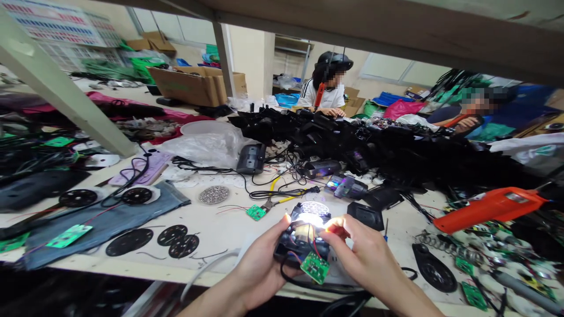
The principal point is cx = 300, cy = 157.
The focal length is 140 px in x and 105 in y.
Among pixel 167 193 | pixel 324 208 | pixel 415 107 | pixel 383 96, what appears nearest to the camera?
pixel 324 208

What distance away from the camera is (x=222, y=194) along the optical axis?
365 mm

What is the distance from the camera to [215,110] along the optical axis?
79.0cm

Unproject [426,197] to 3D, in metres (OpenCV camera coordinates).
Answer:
(0.458, 0.195, 0.507)

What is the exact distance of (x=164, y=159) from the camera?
0.410m

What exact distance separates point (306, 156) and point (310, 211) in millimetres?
295

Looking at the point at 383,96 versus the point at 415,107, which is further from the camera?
the point at 383,96

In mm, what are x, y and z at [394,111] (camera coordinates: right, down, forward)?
(1459, -947, 2162)

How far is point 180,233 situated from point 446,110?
2.496 meters

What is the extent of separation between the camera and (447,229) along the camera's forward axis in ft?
0.909

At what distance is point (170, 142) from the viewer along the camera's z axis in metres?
0.307

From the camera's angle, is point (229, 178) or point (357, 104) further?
point (357, 104)

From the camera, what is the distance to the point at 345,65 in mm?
896

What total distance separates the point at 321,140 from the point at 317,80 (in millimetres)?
763

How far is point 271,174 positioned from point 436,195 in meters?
0.621

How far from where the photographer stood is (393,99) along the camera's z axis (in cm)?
219.5

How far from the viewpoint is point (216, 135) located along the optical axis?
0.347 m

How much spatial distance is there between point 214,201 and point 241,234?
12.4cm

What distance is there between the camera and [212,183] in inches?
15.52

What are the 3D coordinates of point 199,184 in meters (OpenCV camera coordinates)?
(-0.277, 0.102, 0.386)

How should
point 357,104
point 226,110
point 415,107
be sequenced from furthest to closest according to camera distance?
point 357,104, point 415,107, point 226,110

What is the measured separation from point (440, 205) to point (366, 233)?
0.502 metres

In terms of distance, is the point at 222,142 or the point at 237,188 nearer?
the point at 222,142
